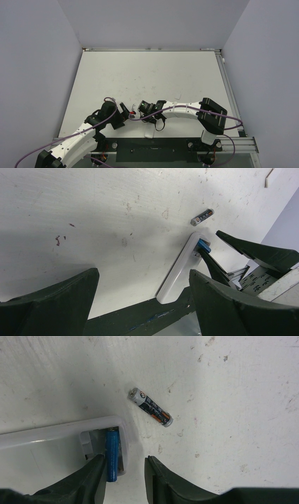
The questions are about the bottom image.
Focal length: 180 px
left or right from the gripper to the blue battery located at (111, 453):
left
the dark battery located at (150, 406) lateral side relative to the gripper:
right
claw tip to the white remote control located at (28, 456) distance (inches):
2.8
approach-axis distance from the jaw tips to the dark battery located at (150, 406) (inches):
0.8
